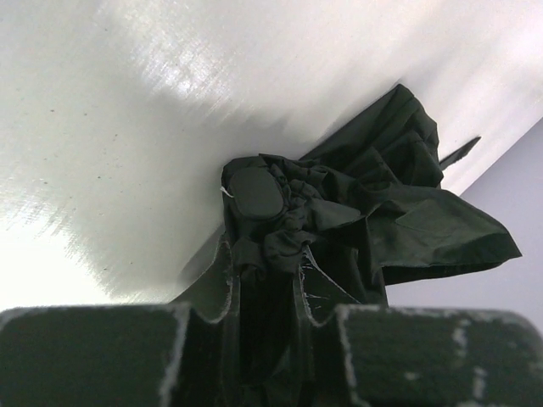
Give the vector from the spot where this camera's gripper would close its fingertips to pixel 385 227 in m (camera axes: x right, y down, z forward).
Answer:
(0.061, -0.006, 0.028)

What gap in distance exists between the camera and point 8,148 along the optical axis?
73 millimetres

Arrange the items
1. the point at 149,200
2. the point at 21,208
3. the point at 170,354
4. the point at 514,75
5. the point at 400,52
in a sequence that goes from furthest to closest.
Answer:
the point at 514,75 → the point at 400,52 → the point at 149,200 → the point at 21,208 → the point at 170,354

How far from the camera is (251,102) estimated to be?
113mm

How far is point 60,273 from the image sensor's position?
0.111 meters

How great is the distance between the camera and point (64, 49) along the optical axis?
0.067 m

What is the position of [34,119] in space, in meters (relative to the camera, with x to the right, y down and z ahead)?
(-0.053, -0.019, 0.072)

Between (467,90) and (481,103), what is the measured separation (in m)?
0.065

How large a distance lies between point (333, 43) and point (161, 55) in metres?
0.065

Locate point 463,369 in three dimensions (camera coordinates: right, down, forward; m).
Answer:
(0.017, 0.015, 0.030)

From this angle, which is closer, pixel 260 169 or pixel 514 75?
pixel 260 169

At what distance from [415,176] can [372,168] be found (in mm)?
36

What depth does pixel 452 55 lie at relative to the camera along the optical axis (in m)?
0.191

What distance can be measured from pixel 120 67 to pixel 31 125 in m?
0.023

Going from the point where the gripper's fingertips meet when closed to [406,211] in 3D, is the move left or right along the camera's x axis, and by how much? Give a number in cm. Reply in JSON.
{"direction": "right", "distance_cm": 7.3}

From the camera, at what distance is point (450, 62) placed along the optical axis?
19.5cm

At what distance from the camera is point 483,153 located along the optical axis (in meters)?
0.506

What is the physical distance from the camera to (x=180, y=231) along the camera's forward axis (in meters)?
0.139

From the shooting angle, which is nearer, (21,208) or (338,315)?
(338,315)

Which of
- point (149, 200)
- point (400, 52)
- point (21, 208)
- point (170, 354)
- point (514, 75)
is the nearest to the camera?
point (170, 354)

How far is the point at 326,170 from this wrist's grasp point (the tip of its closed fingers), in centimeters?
4.2

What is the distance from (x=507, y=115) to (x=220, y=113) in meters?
0.453

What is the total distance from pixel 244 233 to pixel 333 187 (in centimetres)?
6.0

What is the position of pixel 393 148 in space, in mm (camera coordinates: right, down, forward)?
(68, -33, 188)

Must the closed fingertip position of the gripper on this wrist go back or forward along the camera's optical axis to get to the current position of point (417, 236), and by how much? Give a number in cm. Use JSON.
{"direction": "forward", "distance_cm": 3.0}

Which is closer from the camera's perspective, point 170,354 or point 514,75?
point 170,354

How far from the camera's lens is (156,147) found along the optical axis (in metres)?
0.100
